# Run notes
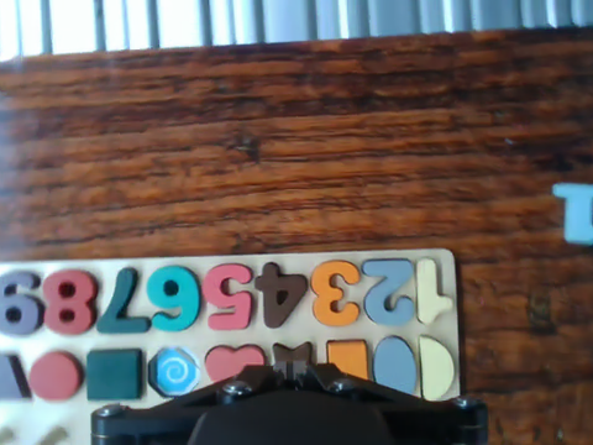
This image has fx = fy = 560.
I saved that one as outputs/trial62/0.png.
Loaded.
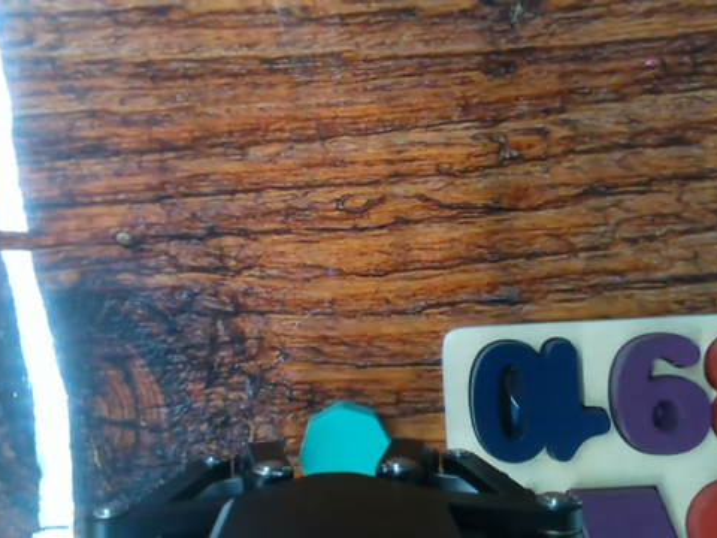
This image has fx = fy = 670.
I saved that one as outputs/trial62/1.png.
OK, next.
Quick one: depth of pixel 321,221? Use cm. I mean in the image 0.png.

Looks like 41.8 centimetres.

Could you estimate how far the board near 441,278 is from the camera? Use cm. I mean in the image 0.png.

It's about 41.1 centimetres away.

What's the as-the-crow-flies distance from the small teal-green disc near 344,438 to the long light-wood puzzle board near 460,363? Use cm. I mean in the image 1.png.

That's roughly 5.8 centimetres.

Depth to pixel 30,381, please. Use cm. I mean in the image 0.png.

It's roughly 40.1 centimetres from the lens.

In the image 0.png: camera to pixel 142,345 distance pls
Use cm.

Estimated at 40.6 centimetres.

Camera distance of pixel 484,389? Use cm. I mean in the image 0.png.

Approximately 41.7 centimetres.

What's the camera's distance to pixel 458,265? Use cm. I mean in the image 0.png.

The camera is 41.8 centimetres from pixel 458,265.

